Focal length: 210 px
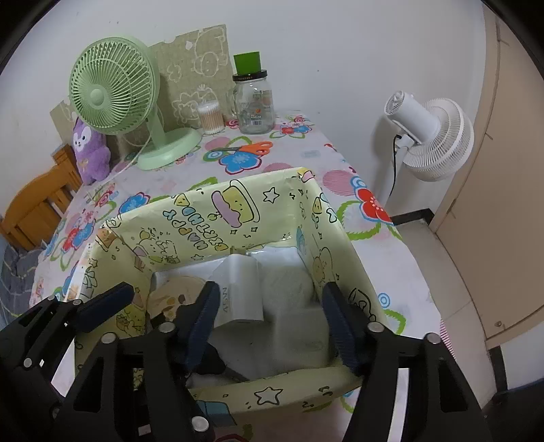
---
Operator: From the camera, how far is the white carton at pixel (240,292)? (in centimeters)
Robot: 15 centimeters
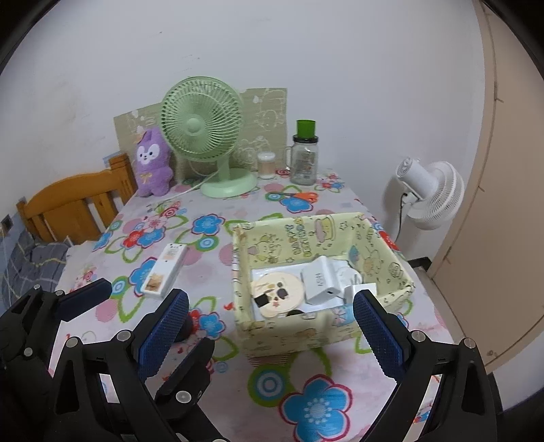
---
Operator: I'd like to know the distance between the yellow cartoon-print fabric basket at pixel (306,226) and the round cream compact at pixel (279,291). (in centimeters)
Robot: 10 centimeters
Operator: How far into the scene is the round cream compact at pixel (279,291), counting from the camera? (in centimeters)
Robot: 29 centimeters
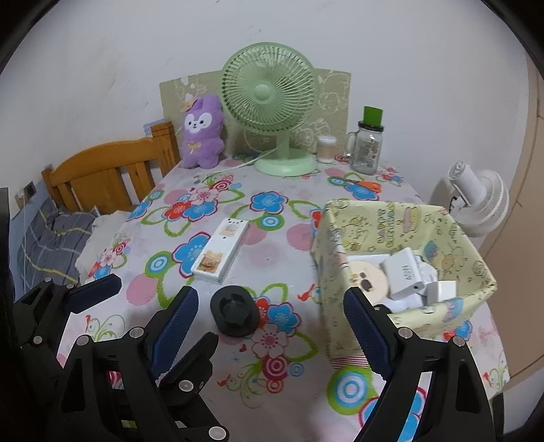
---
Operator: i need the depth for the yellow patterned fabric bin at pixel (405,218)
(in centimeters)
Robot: 24 centimeters
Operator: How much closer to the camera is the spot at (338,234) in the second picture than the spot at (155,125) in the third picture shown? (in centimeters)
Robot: 23 centimeters
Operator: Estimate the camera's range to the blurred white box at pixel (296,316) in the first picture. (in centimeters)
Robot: 14 centimeters
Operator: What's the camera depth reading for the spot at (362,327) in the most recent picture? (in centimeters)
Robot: 8 centimeters
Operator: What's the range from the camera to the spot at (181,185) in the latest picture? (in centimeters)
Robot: 50 centimeters
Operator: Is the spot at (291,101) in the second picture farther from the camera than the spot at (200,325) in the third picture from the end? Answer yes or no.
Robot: Yes
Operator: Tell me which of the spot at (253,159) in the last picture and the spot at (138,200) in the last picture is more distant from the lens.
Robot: The spot at (138,200) in the last picture
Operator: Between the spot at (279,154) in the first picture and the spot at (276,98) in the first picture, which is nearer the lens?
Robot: The spot at (279,154) in the first picture
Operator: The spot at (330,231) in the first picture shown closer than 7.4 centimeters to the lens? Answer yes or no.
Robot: No
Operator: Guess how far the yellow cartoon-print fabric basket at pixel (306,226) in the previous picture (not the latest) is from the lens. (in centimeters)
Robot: 30 centimeters
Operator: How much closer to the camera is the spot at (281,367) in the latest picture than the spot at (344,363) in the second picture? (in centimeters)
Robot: 3 centimeters
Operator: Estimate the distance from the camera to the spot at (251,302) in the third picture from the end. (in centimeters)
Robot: 15 centimeters
